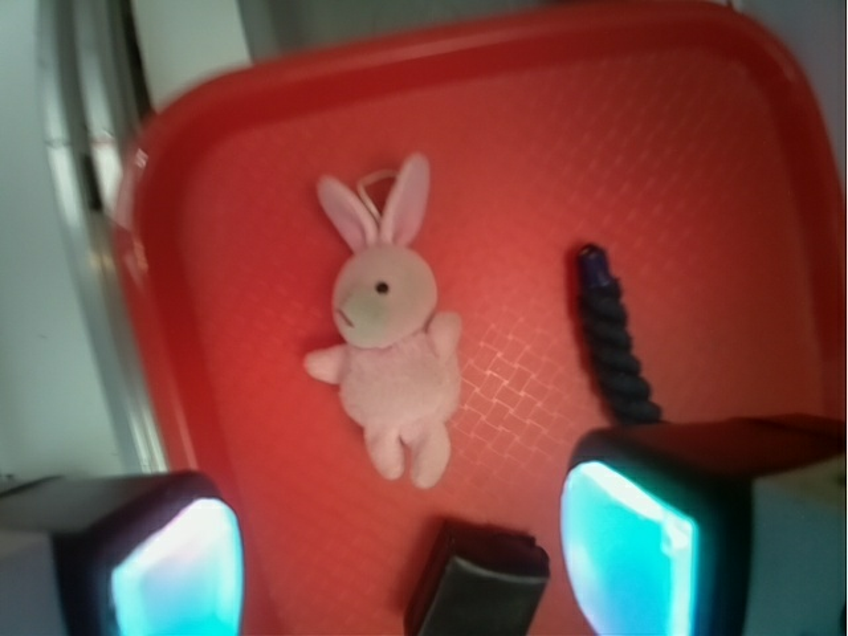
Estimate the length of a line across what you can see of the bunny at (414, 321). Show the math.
Real size ≈ 4.0 cm
Edge pixels: (334, 321), (460, 321)
Size in pixels = 460 − 334 = 126 px
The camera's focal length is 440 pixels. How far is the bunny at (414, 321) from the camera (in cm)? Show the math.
Depth = focal length × real size / size in pixels = 440 × 4.0 / 126 = 14.0 cm
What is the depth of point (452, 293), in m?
0.163
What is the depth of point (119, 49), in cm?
15.4
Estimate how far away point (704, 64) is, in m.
0.169
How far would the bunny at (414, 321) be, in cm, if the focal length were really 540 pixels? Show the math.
Depth = focal length × real size / size in pixels = 540 × 4.0 / 126 = 17.1 cm
